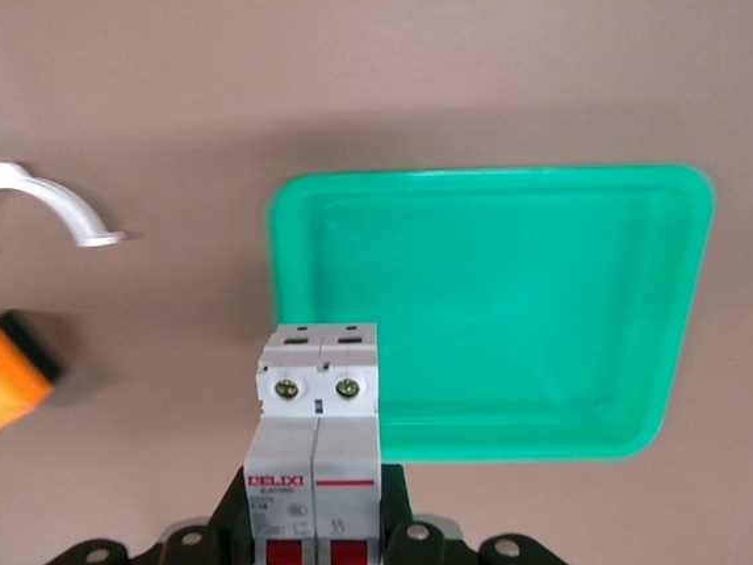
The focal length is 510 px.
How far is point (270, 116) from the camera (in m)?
0.384
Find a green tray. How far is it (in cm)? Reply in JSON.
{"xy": [526, 293], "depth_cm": 43.5}
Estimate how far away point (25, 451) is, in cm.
51.9
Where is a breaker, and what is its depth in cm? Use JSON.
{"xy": [313, 467], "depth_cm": 13.3}
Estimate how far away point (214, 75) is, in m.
0.374
